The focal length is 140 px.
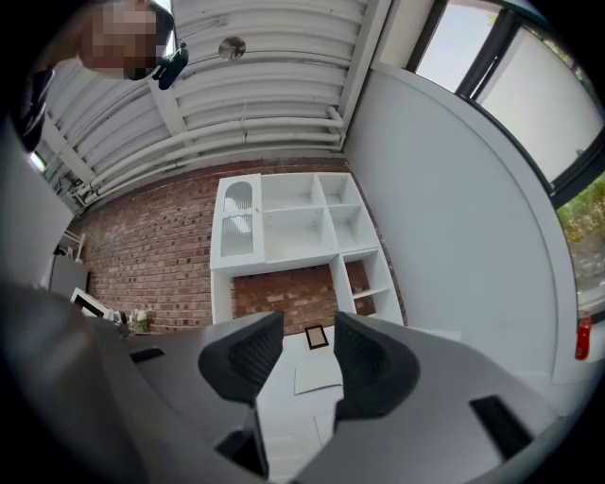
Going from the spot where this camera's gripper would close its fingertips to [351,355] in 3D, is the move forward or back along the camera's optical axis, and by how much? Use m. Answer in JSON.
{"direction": "back", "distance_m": 0.027}

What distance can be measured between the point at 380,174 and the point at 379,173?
0.017m

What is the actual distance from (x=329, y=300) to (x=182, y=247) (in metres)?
1.249

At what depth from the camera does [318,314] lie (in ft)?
3.026

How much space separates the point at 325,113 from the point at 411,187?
1.364 m

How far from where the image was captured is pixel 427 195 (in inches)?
27.74

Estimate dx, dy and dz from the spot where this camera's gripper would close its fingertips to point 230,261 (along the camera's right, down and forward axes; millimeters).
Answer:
(-378, 41, 572)

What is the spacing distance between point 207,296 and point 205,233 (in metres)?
0.514

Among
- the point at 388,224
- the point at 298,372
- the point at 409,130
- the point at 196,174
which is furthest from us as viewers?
the point at 196,174

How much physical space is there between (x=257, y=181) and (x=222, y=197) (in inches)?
9.93

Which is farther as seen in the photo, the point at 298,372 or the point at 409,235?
the point at 409,235

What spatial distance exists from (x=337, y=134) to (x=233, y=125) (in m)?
1.049

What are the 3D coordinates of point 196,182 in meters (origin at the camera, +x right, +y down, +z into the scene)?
(-1.157, -0.639, 1.228)

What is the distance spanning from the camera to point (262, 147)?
1.292m

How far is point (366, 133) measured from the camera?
1138 millimetres

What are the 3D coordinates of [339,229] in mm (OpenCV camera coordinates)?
(279, -111, 1124)

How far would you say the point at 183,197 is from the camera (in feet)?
3.769

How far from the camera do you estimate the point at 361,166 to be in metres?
1.341

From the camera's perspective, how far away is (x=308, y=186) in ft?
3.669

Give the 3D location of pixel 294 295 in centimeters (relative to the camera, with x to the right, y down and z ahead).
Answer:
(-7.5, 36.6, 95.6)

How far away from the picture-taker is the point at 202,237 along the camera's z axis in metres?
1.026

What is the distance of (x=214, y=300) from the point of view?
60.8 cm

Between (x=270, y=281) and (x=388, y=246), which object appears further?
(x=388, y=246)

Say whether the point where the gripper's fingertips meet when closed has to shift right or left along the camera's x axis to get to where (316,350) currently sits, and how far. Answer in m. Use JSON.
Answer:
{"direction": "right", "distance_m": 0.068}

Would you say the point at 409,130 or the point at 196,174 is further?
the point at 196,174

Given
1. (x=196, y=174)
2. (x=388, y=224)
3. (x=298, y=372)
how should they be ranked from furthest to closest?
1. (x=196, y=174)
2. (x=388, y=224)
3. (x=298, y=372)

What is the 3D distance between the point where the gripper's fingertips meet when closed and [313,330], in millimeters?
854
